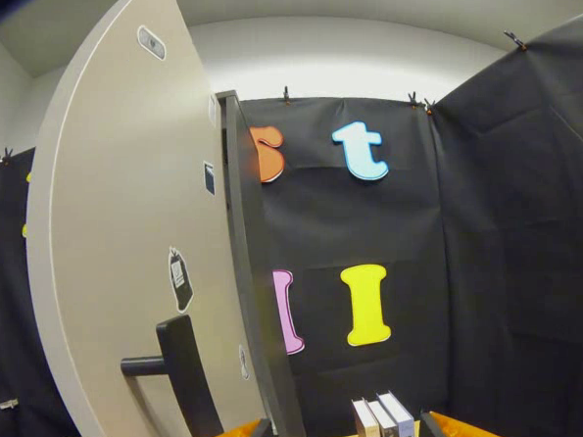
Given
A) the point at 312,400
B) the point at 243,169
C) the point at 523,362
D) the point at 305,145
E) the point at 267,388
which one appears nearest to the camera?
the point at 267,388

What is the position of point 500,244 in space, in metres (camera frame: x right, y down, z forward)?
(0.629, 0.062, 0.805)

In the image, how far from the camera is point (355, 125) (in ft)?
3.88

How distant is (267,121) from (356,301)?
0.81 m

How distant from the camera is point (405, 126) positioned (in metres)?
1.21

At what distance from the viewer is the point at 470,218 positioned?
94.7 cm

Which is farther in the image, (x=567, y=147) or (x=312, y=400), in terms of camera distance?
(x=312, y=400)

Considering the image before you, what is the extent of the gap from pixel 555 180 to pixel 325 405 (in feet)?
3.54

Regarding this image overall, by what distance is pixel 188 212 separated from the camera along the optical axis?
11.16 inches

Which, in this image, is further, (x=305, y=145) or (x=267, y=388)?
(x=305, y=145)

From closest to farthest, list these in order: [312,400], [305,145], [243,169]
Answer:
[243,169] → [312,400] → [305,145]

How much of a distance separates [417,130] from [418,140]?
5.6 cm

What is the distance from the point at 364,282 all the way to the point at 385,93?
3.135ft

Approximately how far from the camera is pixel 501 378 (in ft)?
2.29

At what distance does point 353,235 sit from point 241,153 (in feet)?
2.21

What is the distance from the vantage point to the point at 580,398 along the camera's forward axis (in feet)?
1.29

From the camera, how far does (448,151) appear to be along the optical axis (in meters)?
1.08

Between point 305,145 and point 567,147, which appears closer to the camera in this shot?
point 567,147

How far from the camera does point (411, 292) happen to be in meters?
1.03

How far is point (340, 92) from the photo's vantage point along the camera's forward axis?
1252 mm

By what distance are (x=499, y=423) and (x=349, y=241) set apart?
0.90 metres

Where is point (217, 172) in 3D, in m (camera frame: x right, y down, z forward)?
(-0.102, -0.073, 0.423)

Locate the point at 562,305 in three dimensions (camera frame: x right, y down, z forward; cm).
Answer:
(67.0, 20.7, 53.8)
